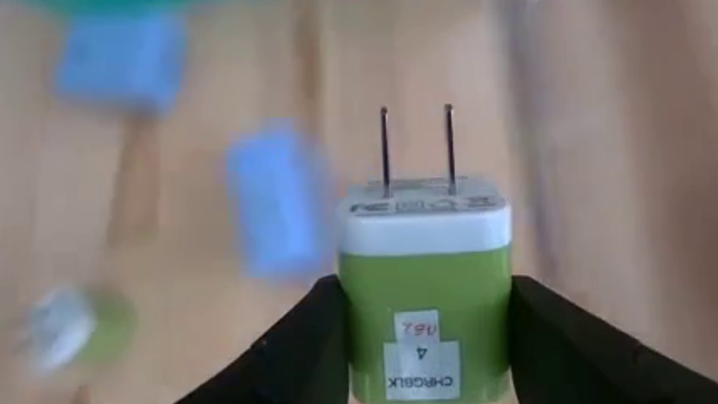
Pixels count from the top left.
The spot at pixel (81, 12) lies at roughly 29.8 cm from the camera.
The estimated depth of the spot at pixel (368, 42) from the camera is 26.6 cm.
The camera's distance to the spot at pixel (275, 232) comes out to 21.0 cm.
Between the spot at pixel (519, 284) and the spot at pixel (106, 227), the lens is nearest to the spot at pixel (519, 284).
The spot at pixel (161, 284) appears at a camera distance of 27.4 cm.
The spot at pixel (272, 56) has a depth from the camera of 28.1 cm.
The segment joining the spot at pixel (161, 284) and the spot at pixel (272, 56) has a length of 12.8 cm.
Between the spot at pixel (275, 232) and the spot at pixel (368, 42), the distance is 11.2 cm.
